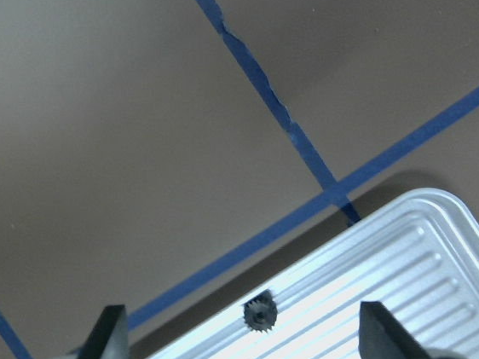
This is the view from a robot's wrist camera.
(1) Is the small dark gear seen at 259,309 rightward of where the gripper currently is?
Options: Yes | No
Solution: Yes
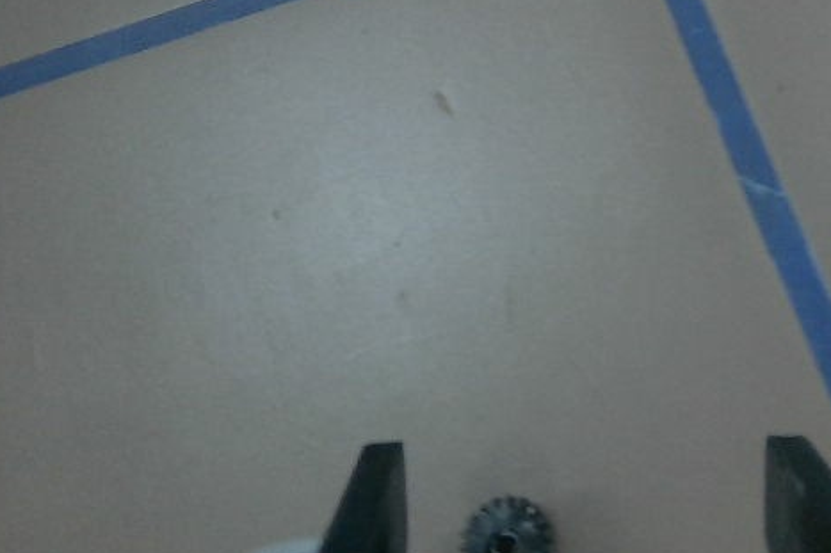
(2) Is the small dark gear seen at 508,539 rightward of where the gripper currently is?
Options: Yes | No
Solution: No
